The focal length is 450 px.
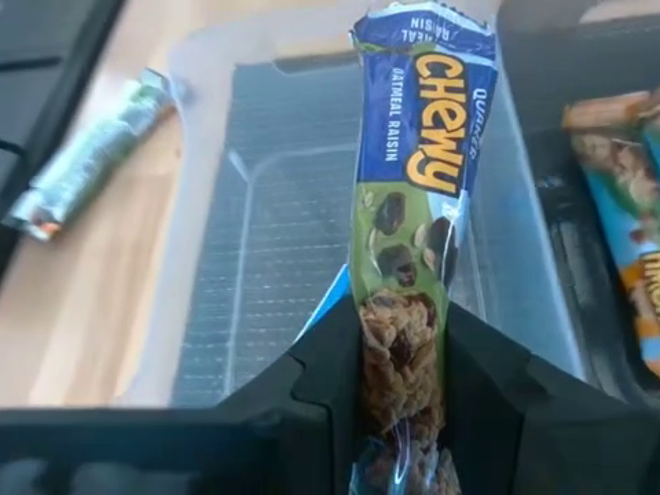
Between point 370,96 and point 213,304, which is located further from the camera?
point 213,304

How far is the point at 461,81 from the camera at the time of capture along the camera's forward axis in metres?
0.090

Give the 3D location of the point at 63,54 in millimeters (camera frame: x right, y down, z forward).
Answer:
(-201, -147, 348)

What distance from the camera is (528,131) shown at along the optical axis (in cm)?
22.8

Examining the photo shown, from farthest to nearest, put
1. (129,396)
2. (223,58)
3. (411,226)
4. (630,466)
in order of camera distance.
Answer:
(223,58) > (129,396) > (411,226) > (630,466)

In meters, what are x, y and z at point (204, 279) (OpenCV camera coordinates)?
(-0.064, 0.016, 0.231)

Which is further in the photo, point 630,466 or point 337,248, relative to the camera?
point 337,248

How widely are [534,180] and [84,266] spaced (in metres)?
0.244

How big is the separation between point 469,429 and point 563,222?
6.16 inches

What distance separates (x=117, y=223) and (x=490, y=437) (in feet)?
0.807

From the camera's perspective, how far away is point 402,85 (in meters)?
0.091

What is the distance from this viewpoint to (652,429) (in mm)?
38

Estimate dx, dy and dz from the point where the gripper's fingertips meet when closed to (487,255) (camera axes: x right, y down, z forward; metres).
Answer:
(0.055, -0.015, 0.093)

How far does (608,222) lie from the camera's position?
188 mm

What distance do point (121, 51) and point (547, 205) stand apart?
1.057ft

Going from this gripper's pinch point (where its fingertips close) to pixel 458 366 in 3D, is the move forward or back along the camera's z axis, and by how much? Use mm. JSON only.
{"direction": "back", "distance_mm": 28}

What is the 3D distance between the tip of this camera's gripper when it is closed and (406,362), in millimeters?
26

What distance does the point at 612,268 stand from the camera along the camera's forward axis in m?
0.186

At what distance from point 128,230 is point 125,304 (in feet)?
0.153

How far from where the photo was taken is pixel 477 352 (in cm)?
7.4

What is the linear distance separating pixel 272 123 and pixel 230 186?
0.050 metres

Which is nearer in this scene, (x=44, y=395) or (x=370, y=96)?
(x=370, y=96)

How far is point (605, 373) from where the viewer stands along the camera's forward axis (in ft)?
0.545

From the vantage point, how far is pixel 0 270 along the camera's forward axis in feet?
0.870

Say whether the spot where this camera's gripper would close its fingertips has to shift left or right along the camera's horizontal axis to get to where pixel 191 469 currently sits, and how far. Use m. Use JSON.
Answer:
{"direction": "left", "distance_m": 0.029}

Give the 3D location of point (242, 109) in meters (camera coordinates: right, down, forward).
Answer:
(-0.055, -0.088, 0.285)

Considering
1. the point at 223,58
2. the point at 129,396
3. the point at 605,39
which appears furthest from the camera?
the point at 223,58
